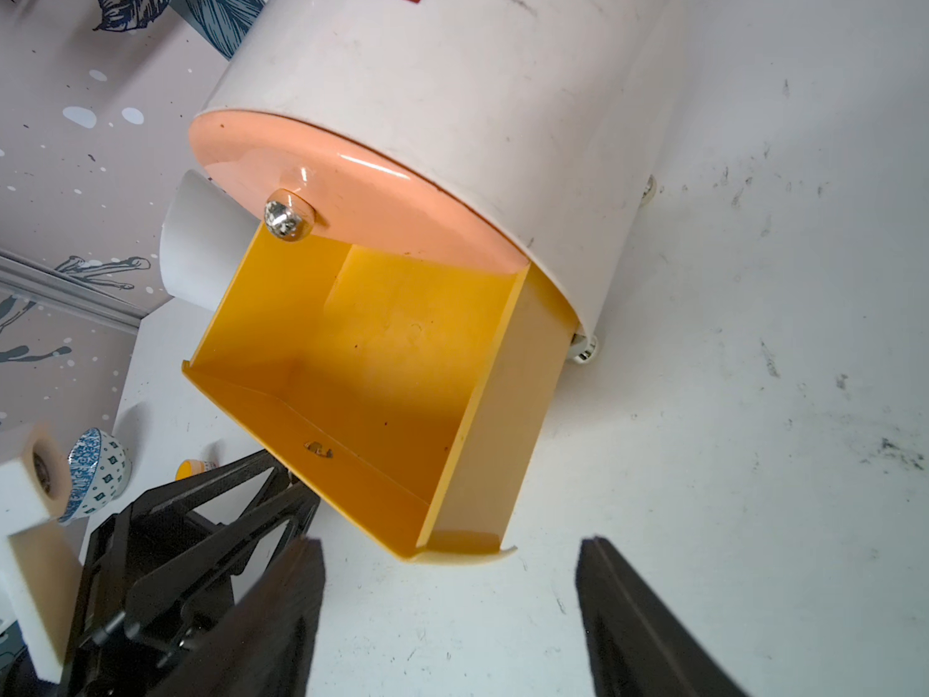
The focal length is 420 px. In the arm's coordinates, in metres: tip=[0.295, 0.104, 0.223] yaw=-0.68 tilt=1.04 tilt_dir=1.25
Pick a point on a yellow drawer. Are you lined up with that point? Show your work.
Yellow drawer: at (383, 362)
Spot straight below the gripper: (630, 556)
Error right in the picture ≈ -0.120 m
Error up in the picture ≈ 0.107 m
Picture right, in the arm's axes = (cos(yaw), sin(yaw)) = (cos(-0.68), sin(-0.68)) = (0.778, -0.629)
Picture up, in the arm's axes = (-sin(yaw), cos(yaw)) = (0.629, 0.778)
Move = error right · picture right + error up · picture up = -0.120 · (0.778, -0.629) + 0.107 · (0.629, 0.778) = (-0.026, 0.159) m
New position = tip + move = (0.295, 0.104) + (-0.026, 0.159) = (0.269, 0.263) m
Distance to move = √((-0.026)² + 0.159²) = 0.161 m
Lined up (within 0.02 m)? 0.161 ≥ 0.02, so no
